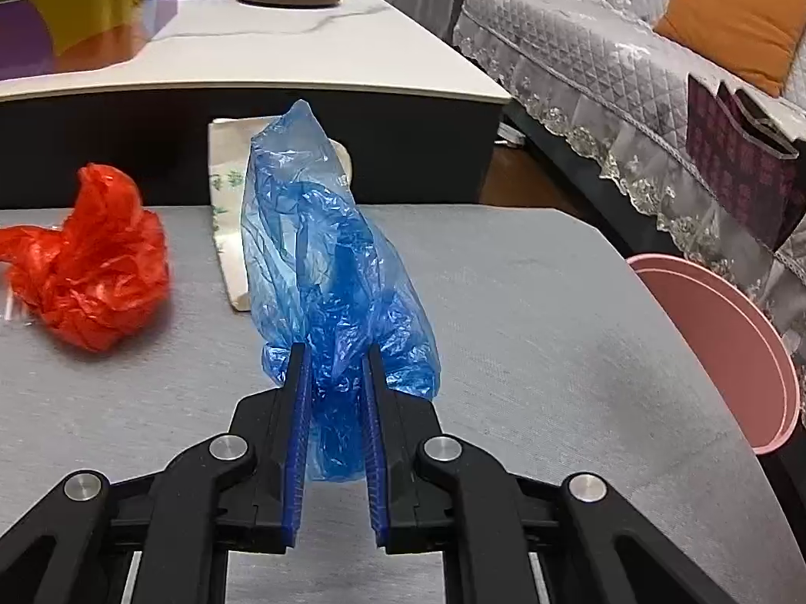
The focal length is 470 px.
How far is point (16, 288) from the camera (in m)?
0.23
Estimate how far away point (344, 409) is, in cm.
12.0
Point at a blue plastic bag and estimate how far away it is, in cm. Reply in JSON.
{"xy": [326, 280], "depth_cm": 12.3}
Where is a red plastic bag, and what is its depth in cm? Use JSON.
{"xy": [95, 280], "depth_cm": 21.6}
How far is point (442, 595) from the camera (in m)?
0.15
